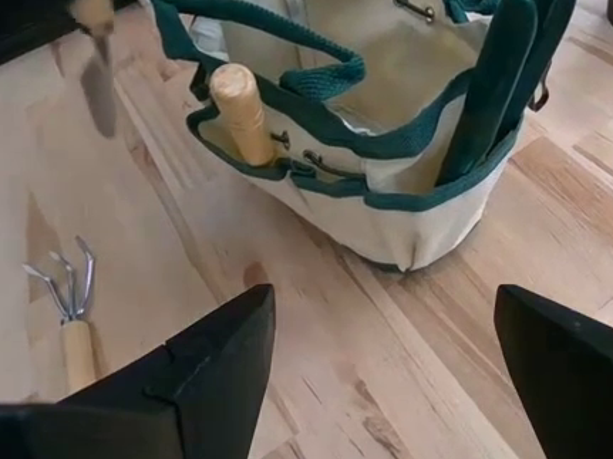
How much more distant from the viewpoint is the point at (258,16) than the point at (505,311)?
The point at (258,16) sits 10.1 cm further back.
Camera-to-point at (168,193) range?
About 39.2 cm from the camera.
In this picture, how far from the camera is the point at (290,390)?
Somewhere near 28.0 cm.
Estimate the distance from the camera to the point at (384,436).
Roughly 25.3 cm.
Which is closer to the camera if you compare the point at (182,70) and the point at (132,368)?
The point at (132,368).
